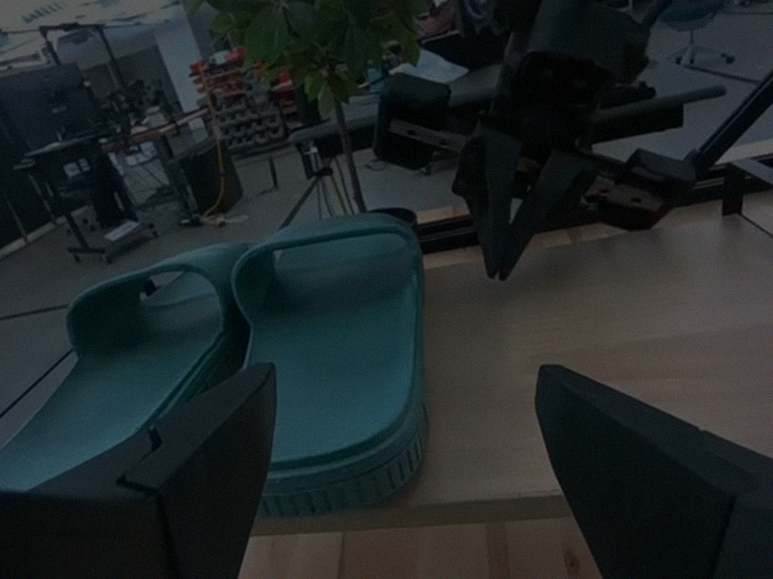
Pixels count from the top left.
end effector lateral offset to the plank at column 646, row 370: Right 0.105 m.
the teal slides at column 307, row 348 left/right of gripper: Left.
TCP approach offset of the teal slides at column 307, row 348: 0.116 m.
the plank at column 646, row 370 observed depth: 0.209 m.
